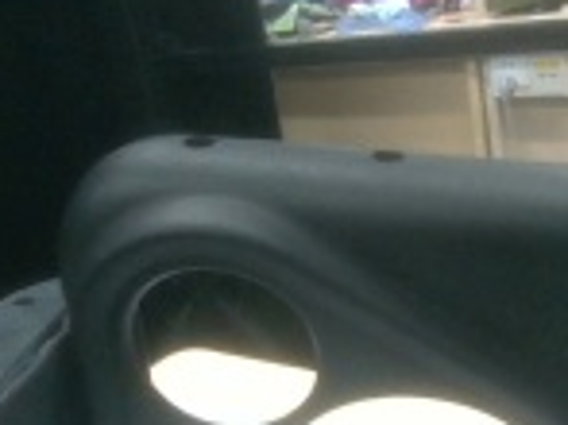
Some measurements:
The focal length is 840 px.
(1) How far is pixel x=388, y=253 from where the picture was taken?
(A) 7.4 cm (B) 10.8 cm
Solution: A
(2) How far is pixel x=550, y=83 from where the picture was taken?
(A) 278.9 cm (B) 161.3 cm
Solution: B
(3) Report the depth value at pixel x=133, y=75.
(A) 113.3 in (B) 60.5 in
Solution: B
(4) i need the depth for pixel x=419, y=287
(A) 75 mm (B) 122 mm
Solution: A
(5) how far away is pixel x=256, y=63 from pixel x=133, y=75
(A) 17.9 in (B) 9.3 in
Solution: B
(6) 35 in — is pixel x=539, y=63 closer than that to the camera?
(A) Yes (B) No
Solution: B
